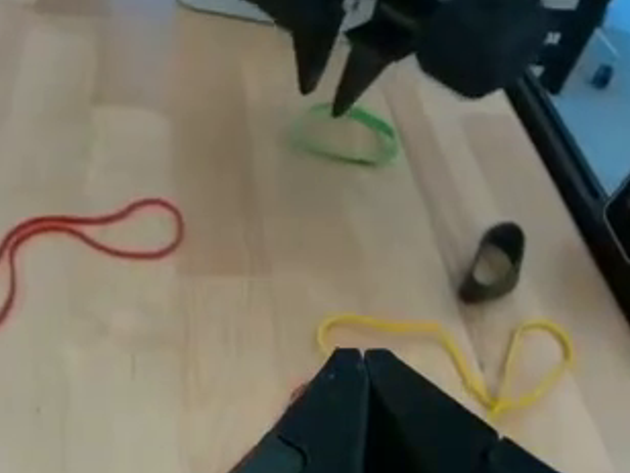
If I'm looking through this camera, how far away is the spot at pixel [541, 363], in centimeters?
32.7 cm

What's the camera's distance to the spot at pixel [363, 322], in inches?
12.7 in

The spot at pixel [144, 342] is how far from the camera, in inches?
11.6 in

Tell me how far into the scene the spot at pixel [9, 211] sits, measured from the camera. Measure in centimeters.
33.0 cm

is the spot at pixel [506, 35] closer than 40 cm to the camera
Yes

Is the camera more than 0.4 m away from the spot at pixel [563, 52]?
Yes

